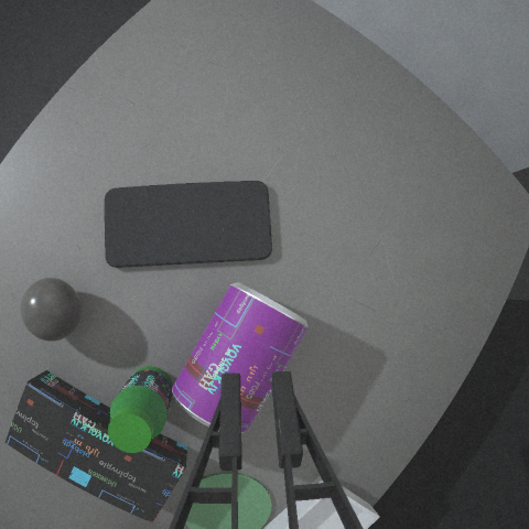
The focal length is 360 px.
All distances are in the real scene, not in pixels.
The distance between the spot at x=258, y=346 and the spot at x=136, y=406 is 99 mm.
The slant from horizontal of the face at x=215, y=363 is 34°.
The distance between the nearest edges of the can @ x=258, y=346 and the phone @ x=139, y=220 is 25 mm.
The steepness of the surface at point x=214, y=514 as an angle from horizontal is 0°.
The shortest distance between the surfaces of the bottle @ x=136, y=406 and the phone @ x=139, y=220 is 94 mm.
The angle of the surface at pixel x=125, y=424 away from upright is 90°.
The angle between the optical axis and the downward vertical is 10°.
